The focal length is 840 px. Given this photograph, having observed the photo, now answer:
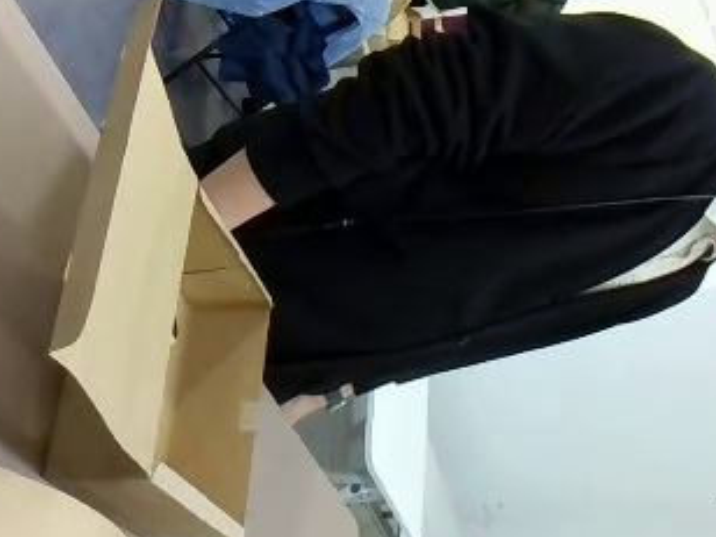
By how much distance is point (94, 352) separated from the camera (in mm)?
407

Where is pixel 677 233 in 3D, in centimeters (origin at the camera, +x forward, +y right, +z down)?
(89.1, 35.4, -4.5)

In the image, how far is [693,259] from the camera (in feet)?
3.05

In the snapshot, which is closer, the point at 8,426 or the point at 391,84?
the point at 8,426

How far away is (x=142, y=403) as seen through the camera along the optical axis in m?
0.51

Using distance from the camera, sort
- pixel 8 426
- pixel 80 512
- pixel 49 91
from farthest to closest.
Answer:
1. pixel 49 91
2. pixel 8 426
3. pixel 80 512

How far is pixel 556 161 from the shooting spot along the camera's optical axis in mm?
880

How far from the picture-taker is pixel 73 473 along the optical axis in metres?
0.54

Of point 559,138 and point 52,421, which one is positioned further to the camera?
point 559,138

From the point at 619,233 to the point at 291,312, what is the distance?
378 millimetres

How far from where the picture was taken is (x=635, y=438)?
3.98 meters

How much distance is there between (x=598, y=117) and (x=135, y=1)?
76.71 inches

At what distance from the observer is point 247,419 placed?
72.4 cm

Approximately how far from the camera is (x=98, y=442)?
543 mm

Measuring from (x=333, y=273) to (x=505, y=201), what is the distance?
0.21 m

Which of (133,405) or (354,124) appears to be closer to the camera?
(133,405)

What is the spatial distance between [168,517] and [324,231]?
0.43m

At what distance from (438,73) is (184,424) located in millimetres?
432

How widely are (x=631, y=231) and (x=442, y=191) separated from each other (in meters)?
0.21

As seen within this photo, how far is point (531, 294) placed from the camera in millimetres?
921

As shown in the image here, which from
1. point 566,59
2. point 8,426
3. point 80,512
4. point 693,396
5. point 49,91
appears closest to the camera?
point 80,512

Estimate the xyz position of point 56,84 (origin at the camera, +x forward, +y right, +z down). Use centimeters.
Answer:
(60.6, -22.5, -14.5)

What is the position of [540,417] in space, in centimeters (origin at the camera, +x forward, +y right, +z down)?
(399.8, 89.7, 70.5)
